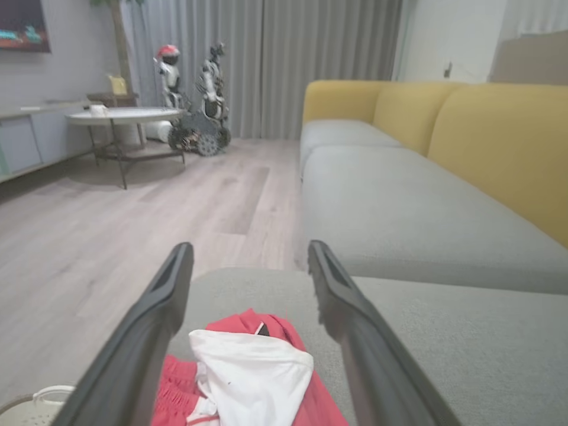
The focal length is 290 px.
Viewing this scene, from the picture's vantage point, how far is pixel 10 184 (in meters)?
1.781

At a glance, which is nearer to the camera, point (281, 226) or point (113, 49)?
point (281, 226)

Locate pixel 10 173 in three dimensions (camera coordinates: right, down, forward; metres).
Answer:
(-1.598, -0.242, 1.496)

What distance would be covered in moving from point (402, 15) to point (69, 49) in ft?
10.403

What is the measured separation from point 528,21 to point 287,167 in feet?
5.269

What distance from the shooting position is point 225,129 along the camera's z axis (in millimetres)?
3059

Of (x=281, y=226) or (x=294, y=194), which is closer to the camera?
(x=281, y=226)

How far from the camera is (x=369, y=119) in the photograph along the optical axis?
2699 millimetres

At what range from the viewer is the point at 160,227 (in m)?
1.362

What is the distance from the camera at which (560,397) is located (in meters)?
0.297

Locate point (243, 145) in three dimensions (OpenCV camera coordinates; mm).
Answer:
(-455, -753, 3237)

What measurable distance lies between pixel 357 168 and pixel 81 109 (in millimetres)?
2069

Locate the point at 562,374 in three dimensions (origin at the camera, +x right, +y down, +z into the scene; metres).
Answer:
(0.301, 0.174, 0.323)

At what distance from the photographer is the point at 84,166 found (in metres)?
2.229

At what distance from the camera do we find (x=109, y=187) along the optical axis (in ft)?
5.946

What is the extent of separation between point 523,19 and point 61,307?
2364mm

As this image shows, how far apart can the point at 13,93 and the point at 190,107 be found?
4.971 feet

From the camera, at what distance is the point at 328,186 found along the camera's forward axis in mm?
992

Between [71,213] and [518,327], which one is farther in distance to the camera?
[71,213]

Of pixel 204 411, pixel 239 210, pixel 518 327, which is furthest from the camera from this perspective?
pixel 239 210

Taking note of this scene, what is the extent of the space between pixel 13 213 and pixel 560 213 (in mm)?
2238

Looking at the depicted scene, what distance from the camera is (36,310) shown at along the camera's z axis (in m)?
0.801

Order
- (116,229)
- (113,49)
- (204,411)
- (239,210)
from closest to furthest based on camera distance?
(204,411) → (116,229) → (239,210) → (113,49)
